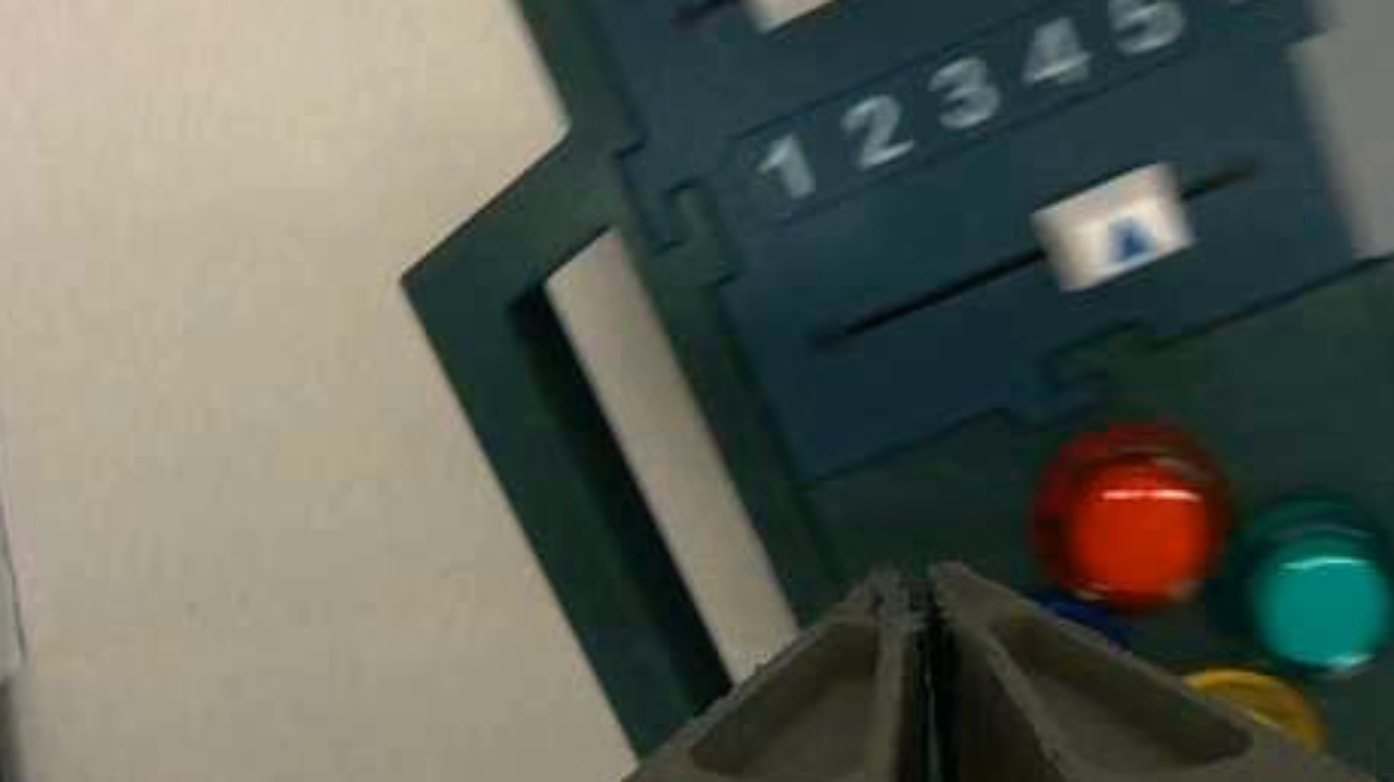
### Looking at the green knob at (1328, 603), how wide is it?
23 millimetres

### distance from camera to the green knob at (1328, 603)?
213 millimetres

